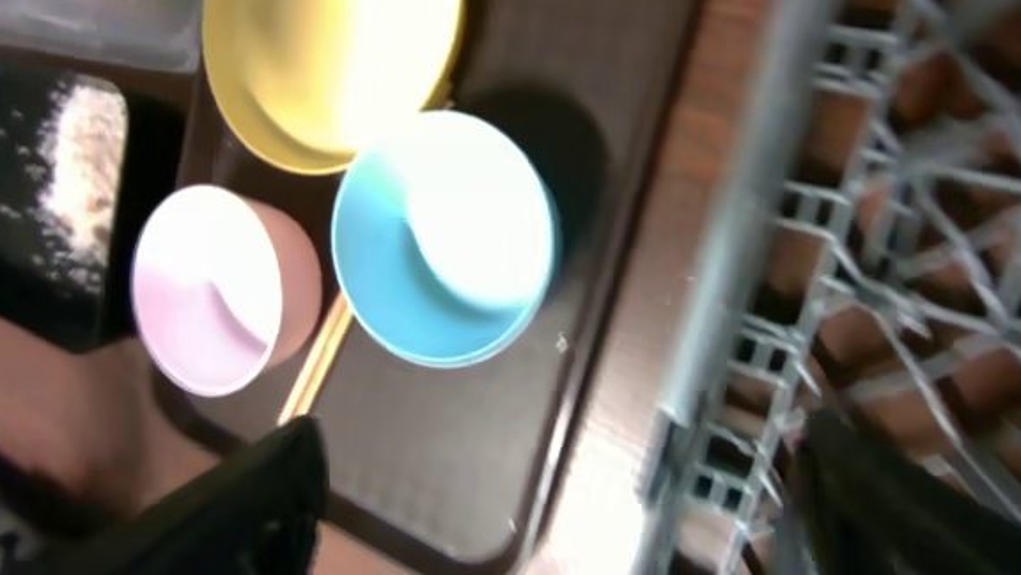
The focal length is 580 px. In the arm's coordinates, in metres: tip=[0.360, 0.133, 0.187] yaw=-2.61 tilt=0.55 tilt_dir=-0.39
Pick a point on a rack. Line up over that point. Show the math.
Rack: at (927, 203)
Spot straight below the gripper: (693, 326)
Offset right in the image ≈ 0.092 m
Offset up in the image ≈ 0.055 m
Image right, in the arm's axes = (cos(yaw), sin(yaw)) = (cos(-2.61), sin(-2.61)) = (-0.862, -0.507)
Image up, in the arm's axes = (-sin(yaw), cos(yaw)) = (0.507, -0.862)
Move = offset right * image right + offset up * image up = 0.092 * (-0.862, -0.507) + 0.055 * (0.507, -0.862) = (-0.051, -0.094) m
Target = tip + move = (0.360, 0.133) + (-0.051, -0.094) = (0.309, 0.039) m
Length of the move = sqrt((-0.051)^2 + (-0.094)^2) = 0.107 m
Lined up before the move (within 0.02 m)? 0.107 >= 0.02, so no
